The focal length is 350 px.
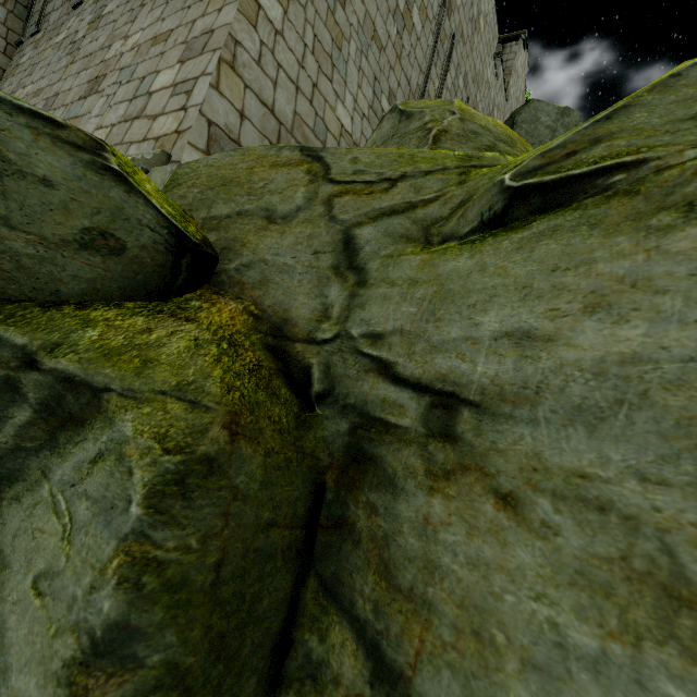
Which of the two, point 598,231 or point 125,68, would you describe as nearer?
point 598,231

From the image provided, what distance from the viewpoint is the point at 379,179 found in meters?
1.70

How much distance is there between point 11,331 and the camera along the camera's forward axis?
1.06 m

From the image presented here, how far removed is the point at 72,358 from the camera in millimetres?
1037

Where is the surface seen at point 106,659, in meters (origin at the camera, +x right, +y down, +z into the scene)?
(-0.50, 0.65, 0.72)

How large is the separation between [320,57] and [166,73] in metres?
2.27

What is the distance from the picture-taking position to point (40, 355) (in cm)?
103

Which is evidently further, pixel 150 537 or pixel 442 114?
pixel 442 114

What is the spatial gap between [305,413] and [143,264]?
85 centimetres

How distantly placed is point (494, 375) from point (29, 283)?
1516mm

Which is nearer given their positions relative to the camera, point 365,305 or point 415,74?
point 365,305

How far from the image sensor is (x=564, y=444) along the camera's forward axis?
2.46ft

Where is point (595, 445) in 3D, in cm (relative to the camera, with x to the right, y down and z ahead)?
(50, 20, 71)

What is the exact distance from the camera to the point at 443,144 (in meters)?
2.40

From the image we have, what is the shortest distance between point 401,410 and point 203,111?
3753 mm

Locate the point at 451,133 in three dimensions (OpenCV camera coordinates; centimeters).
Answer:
(72, -151, 244)

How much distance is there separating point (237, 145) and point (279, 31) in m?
1.84

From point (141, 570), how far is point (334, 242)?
1.33 metres

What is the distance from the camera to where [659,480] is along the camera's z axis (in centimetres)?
63

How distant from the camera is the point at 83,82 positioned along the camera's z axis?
5.36m

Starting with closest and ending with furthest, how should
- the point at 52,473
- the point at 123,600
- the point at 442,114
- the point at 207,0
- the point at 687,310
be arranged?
the point at 687,310
the point at 123,600
the point at 52,473
the point at 442,114
the point at 207,0

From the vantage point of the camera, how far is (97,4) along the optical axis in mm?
6637

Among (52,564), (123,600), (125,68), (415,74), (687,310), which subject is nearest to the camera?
(687,310)
